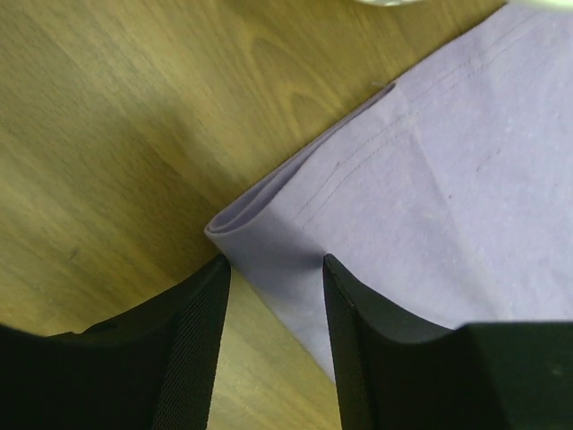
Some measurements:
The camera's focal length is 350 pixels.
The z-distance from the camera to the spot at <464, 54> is 17.5 cm.
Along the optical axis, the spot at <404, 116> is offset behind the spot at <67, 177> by 4.3 cm.
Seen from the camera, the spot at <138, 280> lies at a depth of 14.1 cm.
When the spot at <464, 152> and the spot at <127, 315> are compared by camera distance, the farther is the spot at <464, 152>.
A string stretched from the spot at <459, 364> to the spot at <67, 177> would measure 13.4 cm.
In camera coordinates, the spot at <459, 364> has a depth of 3.9 cm.
